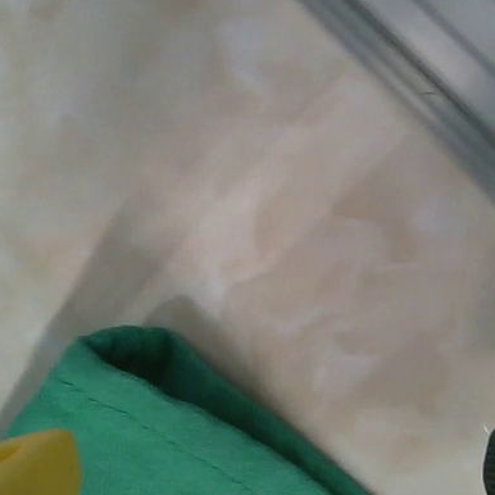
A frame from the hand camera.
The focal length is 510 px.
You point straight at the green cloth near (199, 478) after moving 2 cm left and 3 cm down.
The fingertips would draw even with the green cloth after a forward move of 2 cm.
